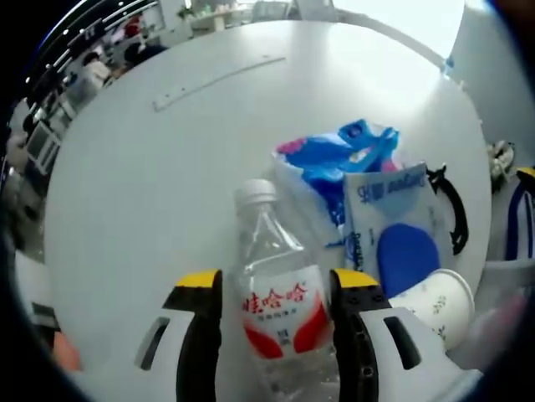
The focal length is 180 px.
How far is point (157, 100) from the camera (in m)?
0.251
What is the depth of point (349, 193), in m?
0.135
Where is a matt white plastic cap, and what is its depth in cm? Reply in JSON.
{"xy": [257, 190], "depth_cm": 11.9}
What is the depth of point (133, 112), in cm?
24.2
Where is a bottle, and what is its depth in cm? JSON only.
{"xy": [281, 289], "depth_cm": 7.9}
